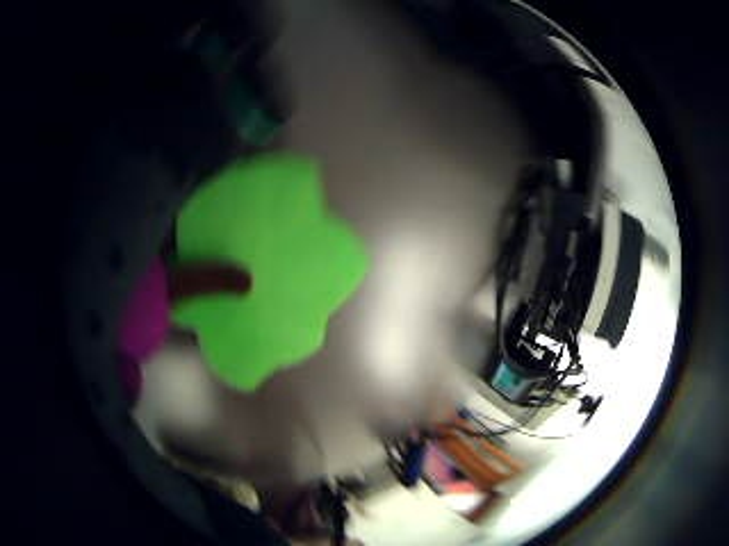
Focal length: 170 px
Range to the point at (411, 176), in inches?
3.7 inches
Depth reading at the point at (520, 285), in inches?
10.1 inches
Please tell me the depth of the point at (456, 126) as seen from the camera. Give it in inches.
4.0 inches
Give me the range from the camera to the point at (392, 408). Give it in inches.
6.1 inches
Depth of the point at (420, 160) from the viewer, in inches?
3.7 inches
2 inches — is the point at (372, 262) closer than that to the camera? Reply YES or NO.
NO
camera to the point at (481, 242) distance pls
Give it in inches.
5.8 inches
